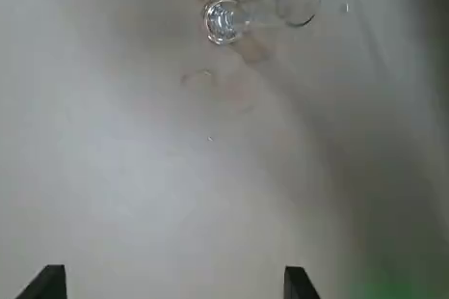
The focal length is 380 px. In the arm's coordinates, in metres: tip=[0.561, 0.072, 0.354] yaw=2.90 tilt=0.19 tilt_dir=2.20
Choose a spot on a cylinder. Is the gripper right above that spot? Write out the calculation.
Cylinder: at (224, 17)
Going straight down, the gripper lands at: (155, 122)
Gap right in the picture: about 0.092 m
Gap up in the picture: about 0.132 m
Picture right, in the arm's axes = (cos(yaw), sin(yaw)) = (cos(2.90), sin(2.90)) = (-0.971, 0.239)
Picture up, in the arm's axes = (-sin(yaw), cos(yaw)) = (-0.239, -0.971)
Move = gap right * picture right + gap up * picture up = 0.092 * (-0.971, 0.239) + 0.132 * (-0.239, -0.971) = (-0.121, -0.106) m
Goal = tip + move = (0.561, 0.072) + (-0.121, -0.106) = (0.440, -0.034) m
Distance to move = sqrt((-0.121)^2 + (-0.106)^2) = 0.161 m
Lined up (within 0.02 m)? 0.161 >= 0.02, so no
